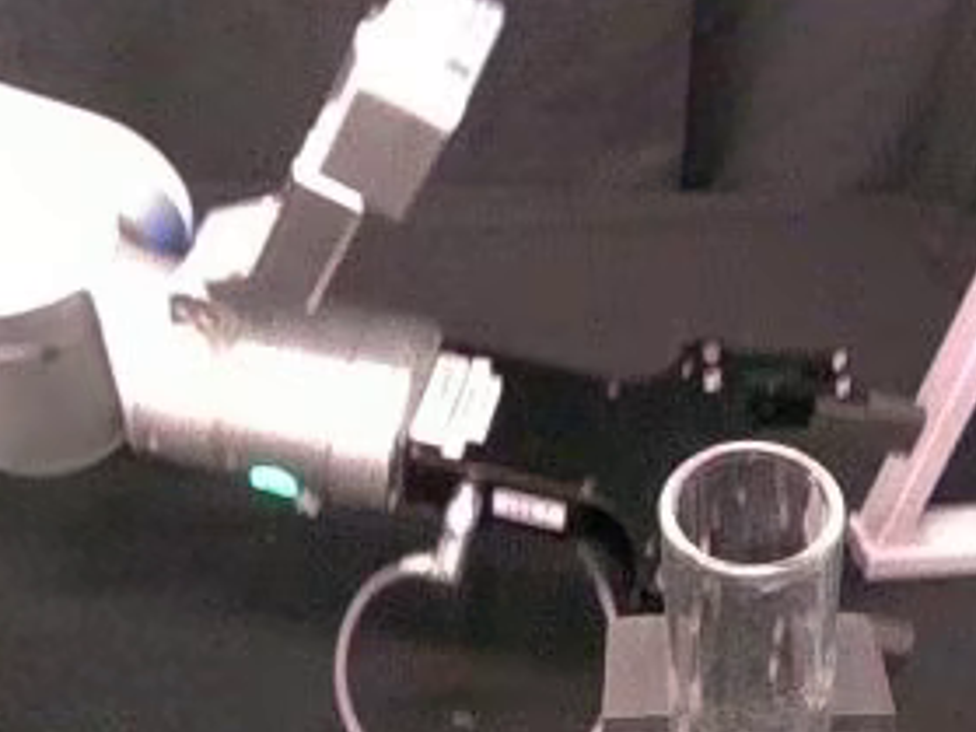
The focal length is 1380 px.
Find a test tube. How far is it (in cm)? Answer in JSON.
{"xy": [753, 506], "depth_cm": 13.8}
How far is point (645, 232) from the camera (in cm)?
81.2
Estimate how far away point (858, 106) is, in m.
0.871
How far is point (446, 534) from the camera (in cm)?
38.2
